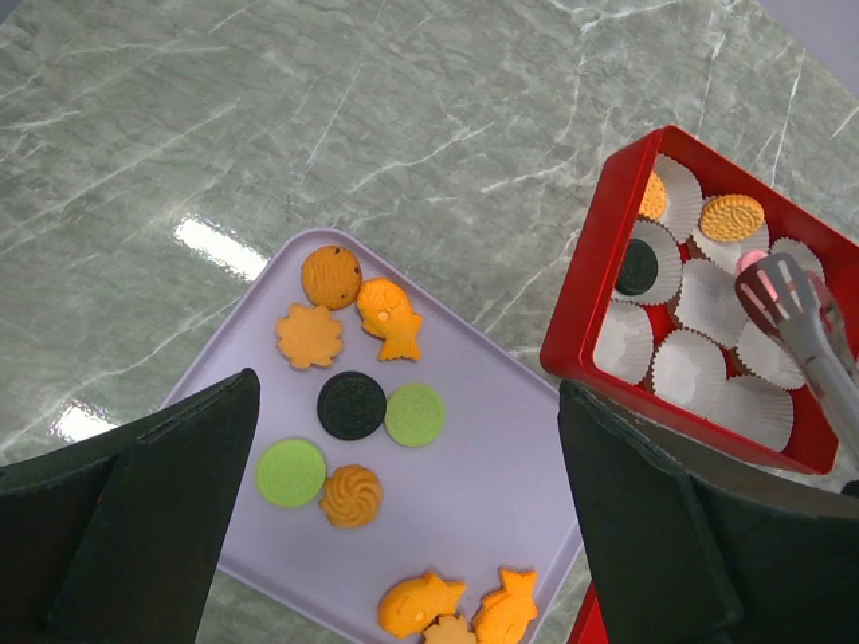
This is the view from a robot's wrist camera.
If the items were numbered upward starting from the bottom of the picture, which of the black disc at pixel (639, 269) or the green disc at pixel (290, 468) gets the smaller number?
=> the green disc
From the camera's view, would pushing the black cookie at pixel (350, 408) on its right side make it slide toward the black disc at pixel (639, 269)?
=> no
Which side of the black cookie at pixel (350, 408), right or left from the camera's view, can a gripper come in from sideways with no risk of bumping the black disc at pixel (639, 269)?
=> left
